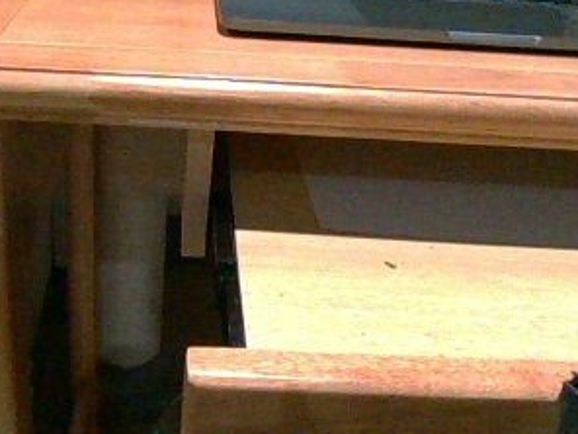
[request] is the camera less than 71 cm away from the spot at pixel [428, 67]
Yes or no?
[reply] yes
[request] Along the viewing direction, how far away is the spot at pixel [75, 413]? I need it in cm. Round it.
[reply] 97 cm
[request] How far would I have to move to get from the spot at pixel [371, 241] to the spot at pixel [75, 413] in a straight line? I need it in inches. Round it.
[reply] 27 in
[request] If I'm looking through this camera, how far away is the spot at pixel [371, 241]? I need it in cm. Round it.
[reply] 42 cm
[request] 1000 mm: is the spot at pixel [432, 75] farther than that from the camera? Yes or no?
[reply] no
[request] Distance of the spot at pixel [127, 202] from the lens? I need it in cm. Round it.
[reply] 91 cm
